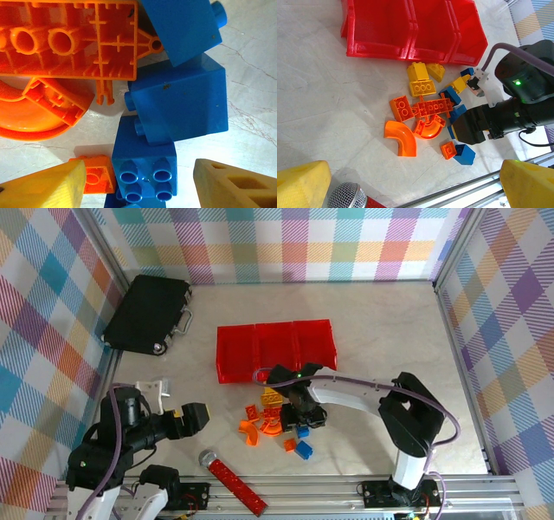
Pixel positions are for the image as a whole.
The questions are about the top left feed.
Is the small orange brick at (99, 173) on the left or right of the gripper as seen in the photo?
Left
fingertips to the blue four-stud brick at (145, 173) under 0.02 m? Return a boolean.
True
